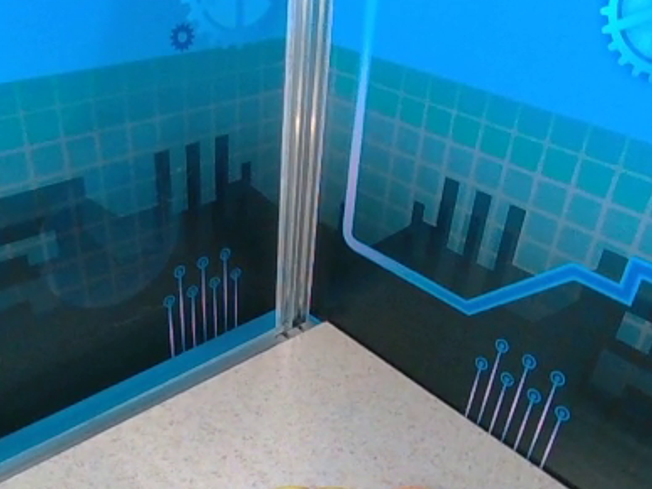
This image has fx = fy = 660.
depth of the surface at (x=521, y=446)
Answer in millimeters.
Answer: 791mm
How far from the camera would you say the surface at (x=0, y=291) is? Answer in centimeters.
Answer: 68.0cm
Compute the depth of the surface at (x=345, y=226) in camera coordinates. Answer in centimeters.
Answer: 91.1cm
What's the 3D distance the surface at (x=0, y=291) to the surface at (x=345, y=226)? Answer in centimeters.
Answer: 44.2cm
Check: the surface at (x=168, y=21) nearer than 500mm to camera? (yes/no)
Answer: no
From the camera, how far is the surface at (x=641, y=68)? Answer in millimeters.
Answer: 583mm
